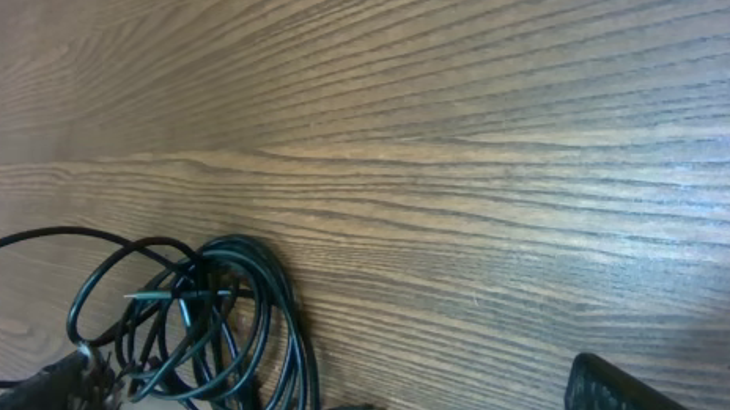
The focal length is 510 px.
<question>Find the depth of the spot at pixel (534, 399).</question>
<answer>22 centimetres</answer>
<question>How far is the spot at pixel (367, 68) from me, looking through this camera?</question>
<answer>29 centimetres</answer>
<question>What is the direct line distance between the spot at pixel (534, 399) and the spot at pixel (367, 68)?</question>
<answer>19 centimetres</answer>
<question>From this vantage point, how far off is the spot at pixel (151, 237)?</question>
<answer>36 centimetres</answer>
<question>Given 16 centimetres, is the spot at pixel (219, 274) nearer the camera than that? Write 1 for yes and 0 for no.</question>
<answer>0</answer>
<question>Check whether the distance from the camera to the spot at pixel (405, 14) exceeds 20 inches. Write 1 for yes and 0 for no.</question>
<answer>0</answer>
